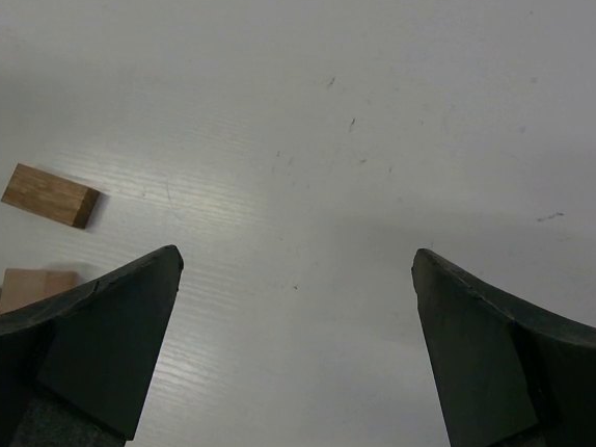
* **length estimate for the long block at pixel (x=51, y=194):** 2.4in
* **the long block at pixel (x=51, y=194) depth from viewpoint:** 11.1in
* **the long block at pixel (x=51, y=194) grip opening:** 1.2in
